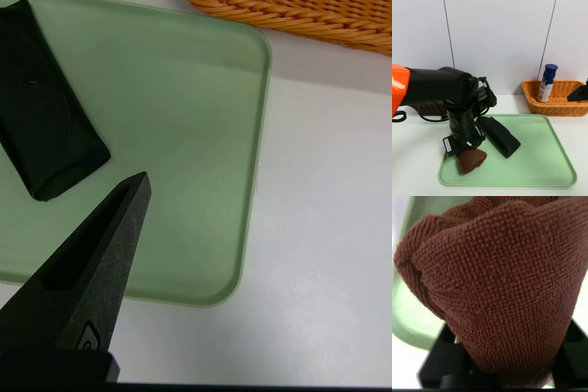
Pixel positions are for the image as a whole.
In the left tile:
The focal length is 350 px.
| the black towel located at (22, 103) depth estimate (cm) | 32 |
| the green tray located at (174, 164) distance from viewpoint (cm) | 35 |
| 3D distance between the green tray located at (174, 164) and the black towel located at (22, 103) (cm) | 13 |
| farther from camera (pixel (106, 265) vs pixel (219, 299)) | pixel (219, 299) |
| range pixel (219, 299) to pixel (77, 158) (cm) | 18 |
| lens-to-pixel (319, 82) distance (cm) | 34 |
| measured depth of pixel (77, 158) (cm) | 33 |
